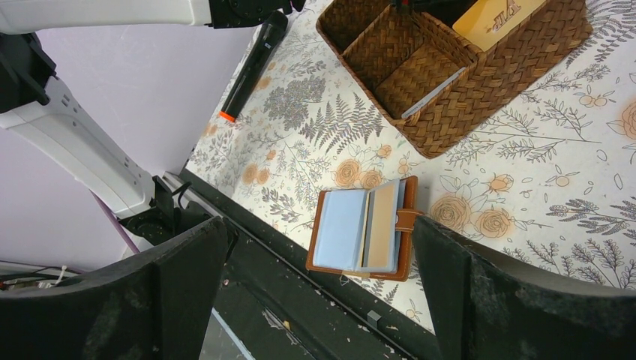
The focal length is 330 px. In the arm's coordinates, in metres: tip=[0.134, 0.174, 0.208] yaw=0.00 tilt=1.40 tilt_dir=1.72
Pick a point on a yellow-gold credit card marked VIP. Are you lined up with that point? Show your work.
Yellow-gold credit card marked VIP: at (493, 16)
Going straight down, the gripper lands at: (465, 283)
Gap right in the image ≈ 0.089 m
Gap up in the image ≈ 0.229 m
Image right, in the arm's axes = (cos(yaw), sin(yaw)) = (cos(0.00), sin(0.00)) = (1.000, 0.000)
Image up, in the arm's axes = (-sin(yaw), cos(yaw)) = (0.000, 1.000)
Move = gap right × image right + gap up × image up = 0.089 × (1.000, 0.000) + 0.229 × (0.000, 1.000) = (0.089, 0.229) m
Goal = tip + move = (0.134, 0.174) + (0.089, 0.229) = (0.223, 0.403) m
Distance to move = √(0.089² + 0.229²) = 0.246 m
Lined up (within 0.02 m)? 0.246 ≥ 0.02, so no
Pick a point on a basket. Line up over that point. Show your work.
Basket: at (400, 52)
Going straight down, the gripper lands at: (465, 283)
Gap right in the image ≈ -0.019 m
Gap up in the image ≈ 0.289 m
Image right, in the arm's axes = (cos(yaw), sin(yaw)) = (cos(0.00), sin(0.00)) = (1.000, 0.000)
Image up, in the arm's axes = (-sin(yaw), cos(yaw)) = (0.000, 1.000)
Move = gap right × image right + gap up × image up = -0.019 × (1.000, 0.000) + 0.289 × (0.000, 1.000) = (-0.019, 0.289) m
Goal = tip + move = (0.134, 0.174) + (-0.019, 0.289) = (0.115, 0.463) m
Distance to move = √((-0.019)² + 0.289²) = 0.290 m
Already lined up (within 0.02 m)? 0.290 ≥ 0.02, so no
